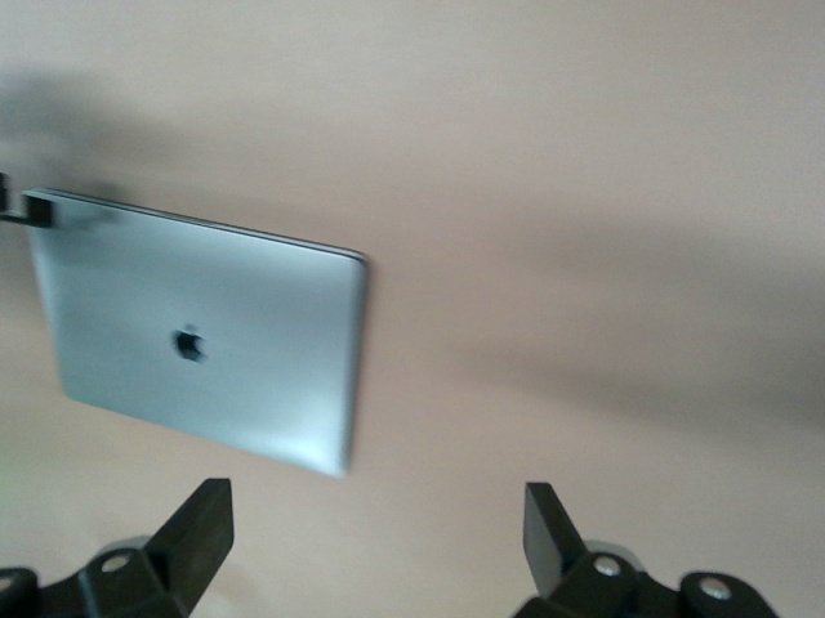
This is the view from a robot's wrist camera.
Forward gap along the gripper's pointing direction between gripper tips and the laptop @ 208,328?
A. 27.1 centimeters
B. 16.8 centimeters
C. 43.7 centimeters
A.
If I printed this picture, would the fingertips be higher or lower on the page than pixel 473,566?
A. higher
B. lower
A.
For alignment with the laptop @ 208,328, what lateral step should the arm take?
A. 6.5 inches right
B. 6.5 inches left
B.
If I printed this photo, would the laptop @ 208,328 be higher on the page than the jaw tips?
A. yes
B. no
A.
